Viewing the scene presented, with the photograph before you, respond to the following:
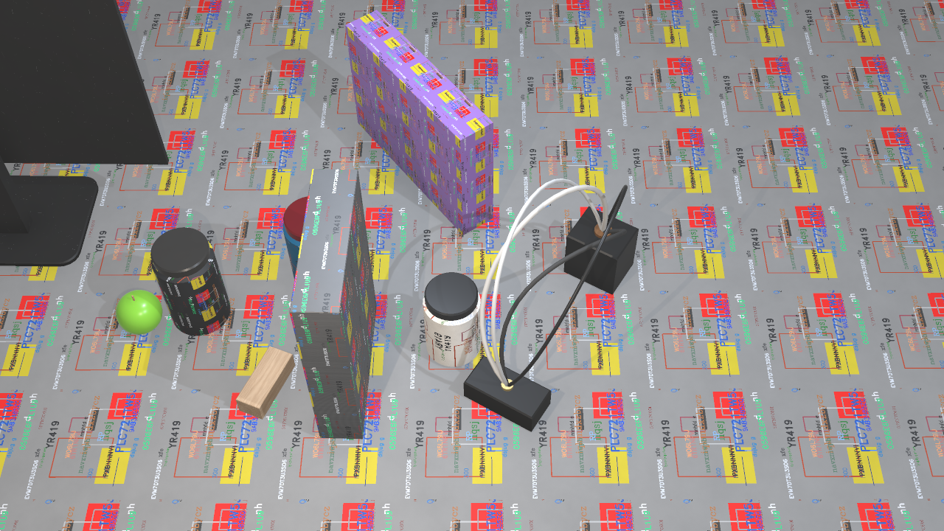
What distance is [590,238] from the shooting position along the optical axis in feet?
5.285

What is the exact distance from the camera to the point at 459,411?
1.547 m

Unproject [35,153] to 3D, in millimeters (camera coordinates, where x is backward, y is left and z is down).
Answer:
(-1622, 610, -157)

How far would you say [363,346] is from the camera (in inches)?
59.65

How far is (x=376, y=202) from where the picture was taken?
1.767 m

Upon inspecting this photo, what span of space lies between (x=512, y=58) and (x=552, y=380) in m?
0.631

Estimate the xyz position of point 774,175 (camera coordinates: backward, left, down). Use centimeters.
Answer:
(-178.9, -46.6, -13.8)

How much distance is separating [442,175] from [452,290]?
23.4 cm

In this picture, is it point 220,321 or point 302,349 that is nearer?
point 302,349

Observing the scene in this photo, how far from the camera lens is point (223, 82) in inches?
75.85

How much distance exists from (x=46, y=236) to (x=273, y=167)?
0.351 meters

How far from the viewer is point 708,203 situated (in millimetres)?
1758

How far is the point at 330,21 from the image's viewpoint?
201.4cm

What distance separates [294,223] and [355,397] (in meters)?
0.276

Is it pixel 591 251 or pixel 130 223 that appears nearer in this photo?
pixel 591 251

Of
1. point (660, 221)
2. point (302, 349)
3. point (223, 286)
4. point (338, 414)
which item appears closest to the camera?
point (302, 349)

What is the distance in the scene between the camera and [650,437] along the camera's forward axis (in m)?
1.520
